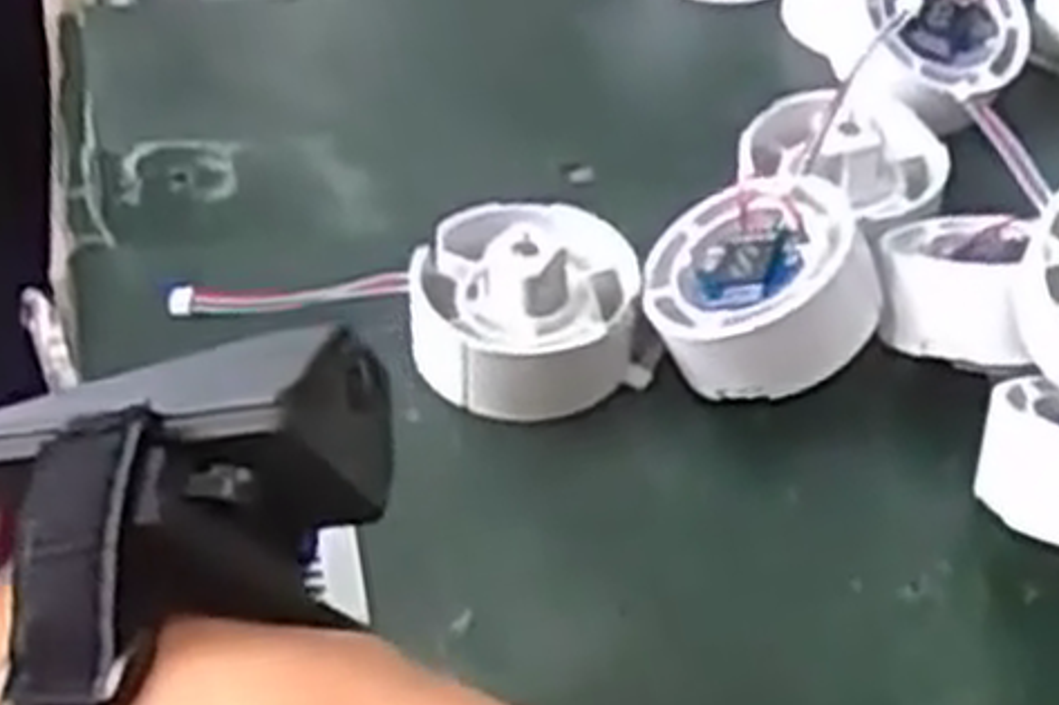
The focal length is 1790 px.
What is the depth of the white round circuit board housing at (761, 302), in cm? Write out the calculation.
Opposite edges: (641, 294), (882, 294)
True size: about 5.9 cm
Apparent size = 882 - 641 = 241 px
Distance from the camera = focal length * true size / apparent size = 1790 * 5.9 / 241 = 43.8 cm
